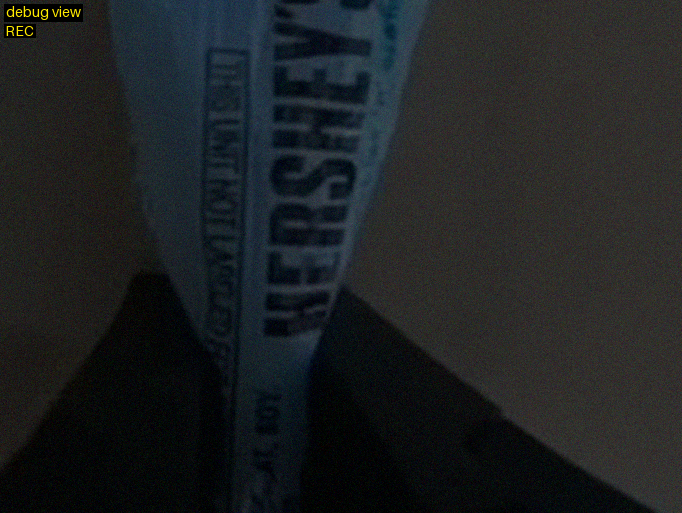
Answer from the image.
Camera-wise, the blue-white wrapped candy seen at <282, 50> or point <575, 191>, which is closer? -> The blue-white wrapped candy seen at <282, 50>.
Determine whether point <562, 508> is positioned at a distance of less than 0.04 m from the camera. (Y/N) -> N.
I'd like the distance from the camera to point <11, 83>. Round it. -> 0.09 m.
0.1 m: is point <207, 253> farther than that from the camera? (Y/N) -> N.
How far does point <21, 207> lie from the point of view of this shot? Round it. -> 0.09 m.
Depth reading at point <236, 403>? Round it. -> 0.08 m.
